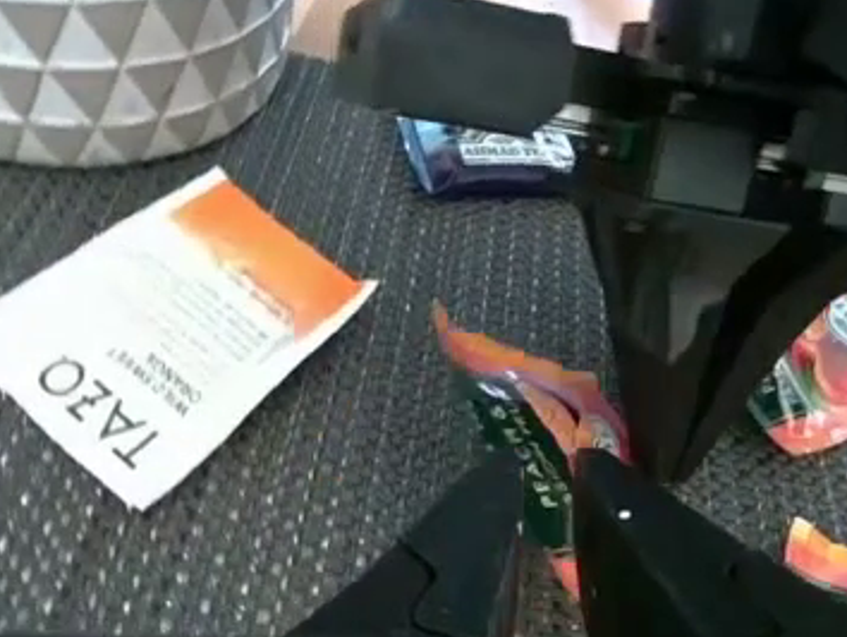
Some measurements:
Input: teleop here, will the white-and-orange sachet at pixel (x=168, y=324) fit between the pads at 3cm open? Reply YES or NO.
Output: NO.
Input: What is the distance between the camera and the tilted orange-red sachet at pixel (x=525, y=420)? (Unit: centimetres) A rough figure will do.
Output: 19cm.
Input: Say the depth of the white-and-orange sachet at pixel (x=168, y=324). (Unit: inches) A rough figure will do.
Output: 8in.
